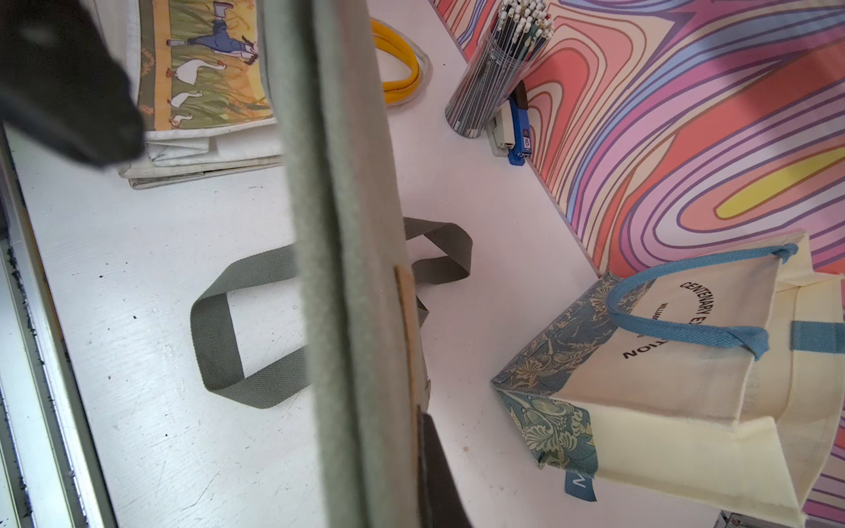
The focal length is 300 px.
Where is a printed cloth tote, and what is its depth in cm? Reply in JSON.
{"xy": [699, 405], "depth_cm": 22.4}
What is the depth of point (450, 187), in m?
0.51
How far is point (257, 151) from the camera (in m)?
0.40
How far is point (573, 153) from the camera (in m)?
0.56
